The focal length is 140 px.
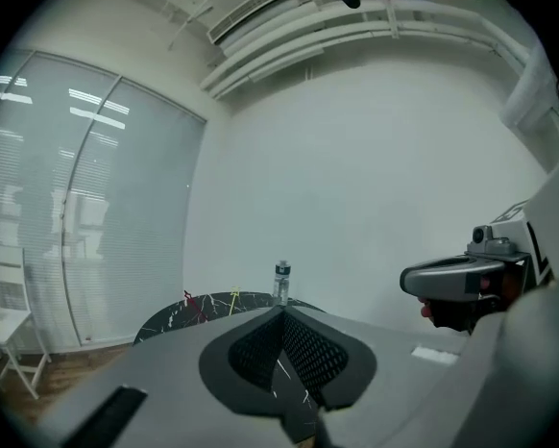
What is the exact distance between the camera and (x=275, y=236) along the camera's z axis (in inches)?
41.00

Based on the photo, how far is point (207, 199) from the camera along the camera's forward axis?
1.535m

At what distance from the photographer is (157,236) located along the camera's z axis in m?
1.120

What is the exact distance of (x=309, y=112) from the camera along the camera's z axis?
1073mm

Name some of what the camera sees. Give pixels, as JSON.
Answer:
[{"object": "red star stick", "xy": [192, 303]}, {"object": "yellow star stick", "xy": [234, 294]}]

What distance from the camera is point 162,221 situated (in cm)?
116.9

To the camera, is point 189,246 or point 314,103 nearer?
point 314,103

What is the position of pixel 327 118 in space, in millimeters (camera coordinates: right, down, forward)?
(366, -833, 979)

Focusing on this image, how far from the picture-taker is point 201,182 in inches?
57.47

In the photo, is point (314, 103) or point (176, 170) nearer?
point (314, 103)

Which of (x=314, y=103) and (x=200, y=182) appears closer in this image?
(x=314, y=103)

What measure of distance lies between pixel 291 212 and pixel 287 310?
928 mm

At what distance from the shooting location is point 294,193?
1023mm

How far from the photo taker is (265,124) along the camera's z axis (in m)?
1.329

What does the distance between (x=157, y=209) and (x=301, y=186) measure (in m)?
1.292

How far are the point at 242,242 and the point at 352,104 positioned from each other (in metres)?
1.423

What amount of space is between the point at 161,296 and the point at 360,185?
6.242 ft

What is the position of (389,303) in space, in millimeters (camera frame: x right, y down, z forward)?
(584, 416, 592)
